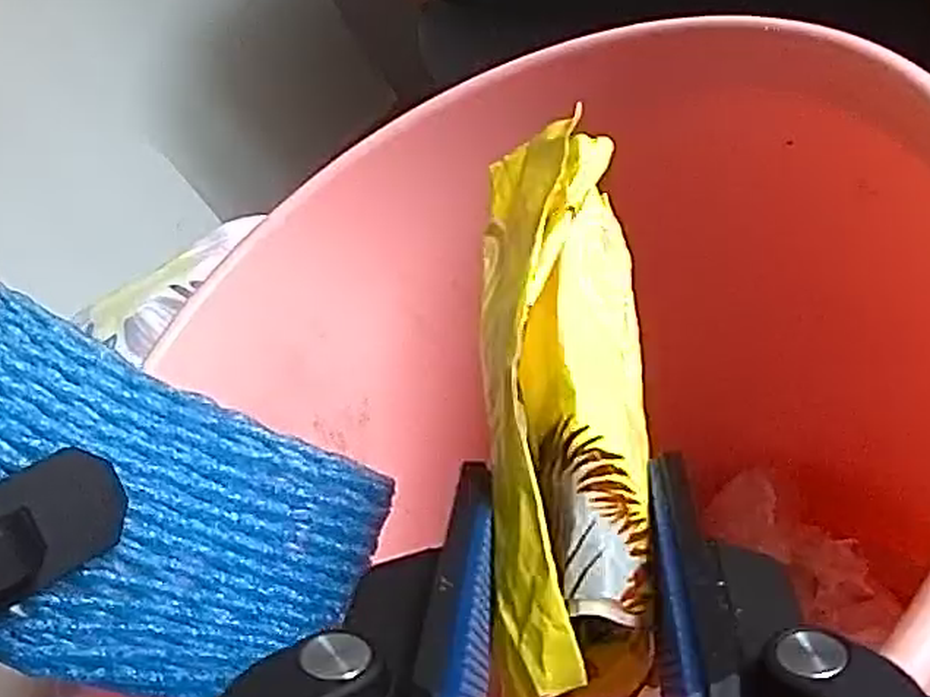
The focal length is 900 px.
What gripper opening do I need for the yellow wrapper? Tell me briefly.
About 2.1 centimeters across.

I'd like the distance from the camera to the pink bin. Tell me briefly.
The depth is 23.3 centimeters.

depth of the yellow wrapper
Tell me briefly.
12.2 centimeters from the camera.

